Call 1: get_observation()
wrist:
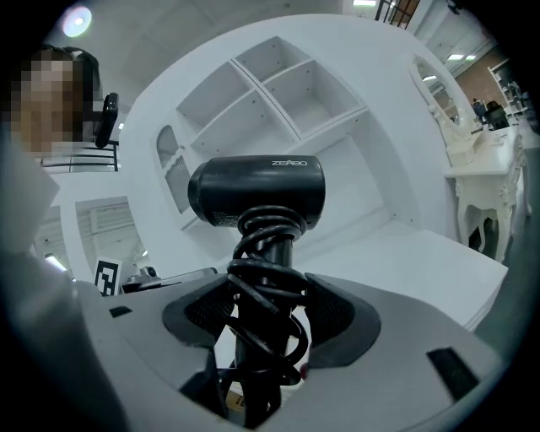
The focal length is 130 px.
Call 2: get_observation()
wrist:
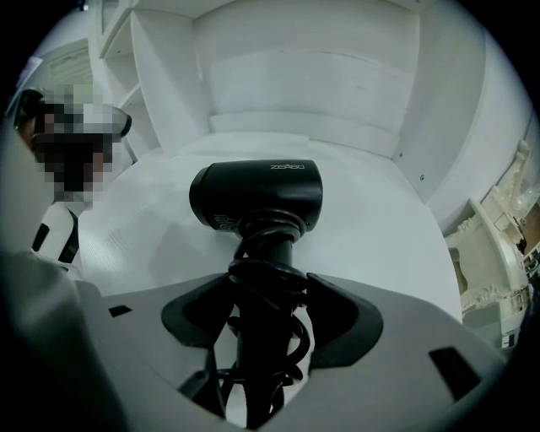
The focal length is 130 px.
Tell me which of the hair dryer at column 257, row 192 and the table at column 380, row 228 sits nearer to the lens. The hair dryer
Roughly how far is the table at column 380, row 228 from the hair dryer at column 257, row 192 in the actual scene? 18.1 cm
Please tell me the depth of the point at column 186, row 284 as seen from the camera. 7.3 cm
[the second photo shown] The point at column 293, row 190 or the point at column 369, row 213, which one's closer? The point at column 293, row 190
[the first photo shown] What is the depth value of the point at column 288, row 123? 39.4 cm
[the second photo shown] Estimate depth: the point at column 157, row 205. 19.9 cm
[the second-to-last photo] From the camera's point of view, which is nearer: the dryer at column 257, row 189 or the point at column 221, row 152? The dryer at column 257, row 189
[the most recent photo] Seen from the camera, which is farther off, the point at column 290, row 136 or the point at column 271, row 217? The point at column 290, row 136
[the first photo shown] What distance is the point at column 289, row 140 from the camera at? 52.5 cm
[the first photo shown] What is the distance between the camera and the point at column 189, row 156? 49.9 cm
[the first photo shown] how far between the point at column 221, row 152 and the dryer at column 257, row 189 75.2 cm
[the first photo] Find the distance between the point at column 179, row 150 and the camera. 50.5 cm
